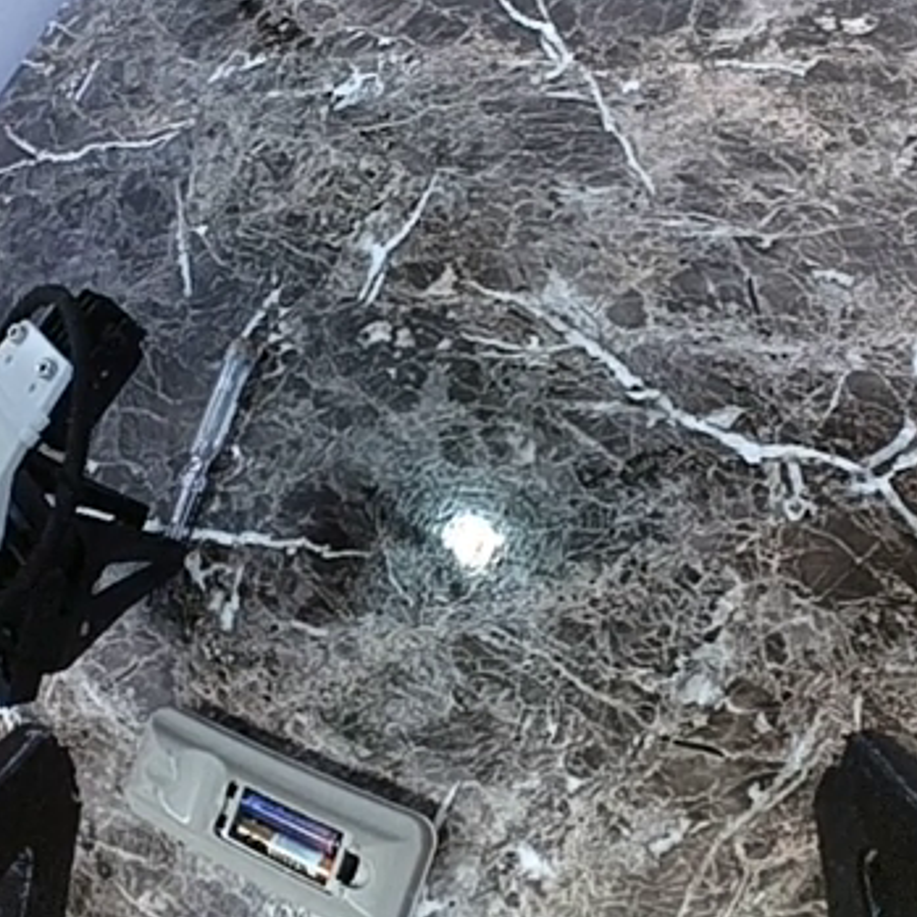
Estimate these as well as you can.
(1) If your eyes travel down the frame, which of the remote @ (292, 836) or the thin screwdriver @ (214, 426) is the final one they meet?
Solution: The remote.
(2) Is it true that the thin screwdriver @ (214, 426) is anywhere but the right half of the image?
Solution: Yes.
(3) If I crop the image to keep only what lies right of the gripper, will the thin screwdriver @ (214, 426) still be in the crop?
Solution: No.
(4) Which way should the camera pan to bring the remote @ (292, 836) to the centre of the view, left or right?
Solution: Left.
